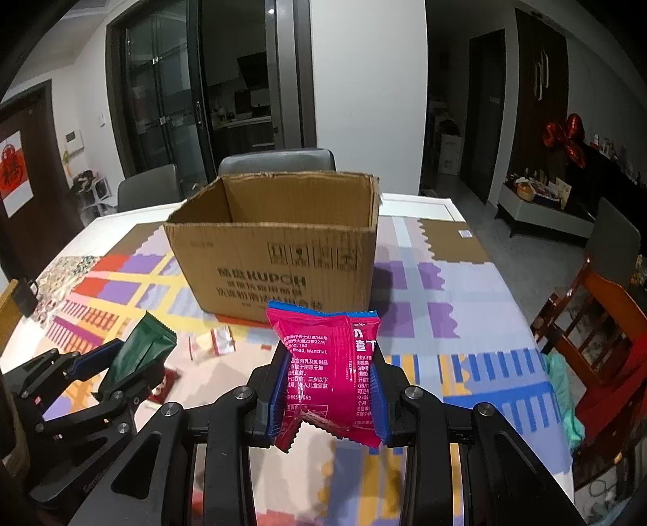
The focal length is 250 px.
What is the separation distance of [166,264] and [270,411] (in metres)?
0.487

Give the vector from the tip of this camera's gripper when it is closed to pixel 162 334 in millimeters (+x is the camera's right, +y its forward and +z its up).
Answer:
(-120, 20, -3)

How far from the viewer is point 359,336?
4.17 inches

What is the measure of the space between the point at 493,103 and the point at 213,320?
310.1cm

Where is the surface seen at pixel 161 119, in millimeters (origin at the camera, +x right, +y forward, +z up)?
(-1160, 1191, 1116)

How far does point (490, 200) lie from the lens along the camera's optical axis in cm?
218.3

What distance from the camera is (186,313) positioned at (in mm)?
336

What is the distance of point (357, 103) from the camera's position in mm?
1060

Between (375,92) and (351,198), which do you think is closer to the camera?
(351,198)

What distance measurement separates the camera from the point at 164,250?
0.478 meters

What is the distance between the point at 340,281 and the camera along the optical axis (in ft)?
0.777

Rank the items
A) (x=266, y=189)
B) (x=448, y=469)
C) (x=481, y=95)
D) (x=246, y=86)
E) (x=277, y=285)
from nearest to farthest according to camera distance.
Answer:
(x=448, y=469)
(x=277, y=285)
(x=266, y=189)
(x=481, y=95)
(x=246, y=86)

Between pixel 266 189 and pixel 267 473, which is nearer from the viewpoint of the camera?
pixel 267 473

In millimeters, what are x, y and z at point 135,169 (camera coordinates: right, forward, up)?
(-1553, 1431, 884)

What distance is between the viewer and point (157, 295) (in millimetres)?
365

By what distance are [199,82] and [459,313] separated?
69.35 inches

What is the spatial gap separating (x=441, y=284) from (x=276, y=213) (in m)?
0.276

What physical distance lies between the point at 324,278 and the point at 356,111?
4.043 ft

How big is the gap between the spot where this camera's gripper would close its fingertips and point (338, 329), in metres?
0.027

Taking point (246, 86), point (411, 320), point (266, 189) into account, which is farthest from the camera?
point (246, 86)

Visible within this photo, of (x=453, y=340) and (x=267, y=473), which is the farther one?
(x=453, y=340)

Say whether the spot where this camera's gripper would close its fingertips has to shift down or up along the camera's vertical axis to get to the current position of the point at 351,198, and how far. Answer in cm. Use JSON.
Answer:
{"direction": "up", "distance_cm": 14.5}

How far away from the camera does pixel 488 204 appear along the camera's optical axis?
7.341ft

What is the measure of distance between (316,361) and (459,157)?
3.673 metres

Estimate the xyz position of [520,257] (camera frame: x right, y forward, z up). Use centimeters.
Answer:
(157.8, 158.6, 17.4)

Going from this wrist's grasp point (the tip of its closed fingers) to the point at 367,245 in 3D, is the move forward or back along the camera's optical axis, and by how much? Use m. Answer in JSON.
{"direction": "forward", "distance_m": 0.077}

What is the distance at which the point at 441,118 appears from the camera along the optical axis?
2.757 meters
